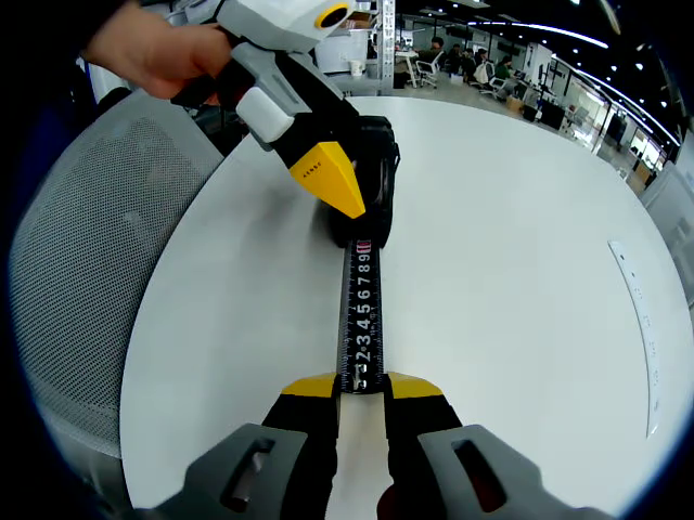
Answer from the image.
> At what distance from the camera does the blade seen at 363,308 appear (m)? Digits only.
0.136
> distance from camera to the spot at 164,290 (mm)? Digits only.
164
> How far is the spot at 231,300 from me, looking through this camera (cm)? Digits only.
15.7
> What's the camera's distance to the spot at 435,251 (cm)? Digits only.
17.4
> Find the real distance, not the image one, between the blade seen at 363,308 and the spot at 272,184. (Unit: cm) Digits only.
18.3
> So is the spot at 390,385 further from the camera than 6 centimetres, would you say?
yes
